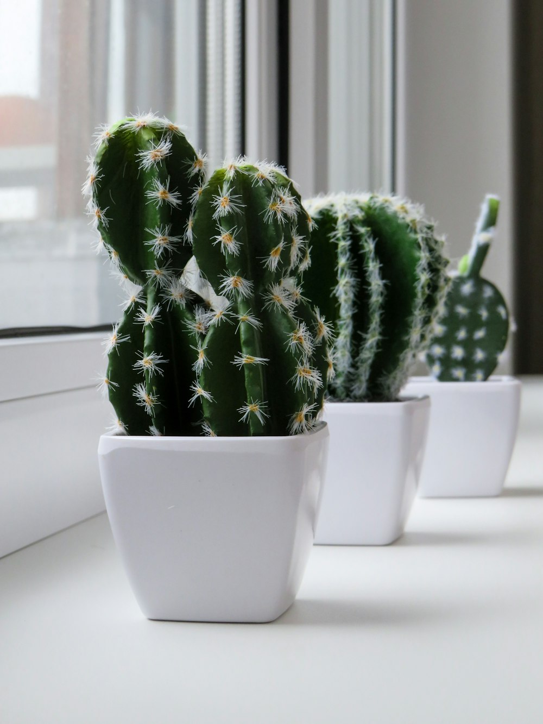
Input: What's the depth of the ribbed cactus at column 149, row 268 in this frame? Tell me briefly.
Output: 18.8 in from the camera.
Input: What's the depth of the square white planter at column 214, row 520 in this frame? Tell me briefly.
Output: 17.8 in from the camera.
Input: What's the depth of the pot rim at column 207, row 441 in this frame? Tell me briefly.
Output: 17.7 in from the camera.
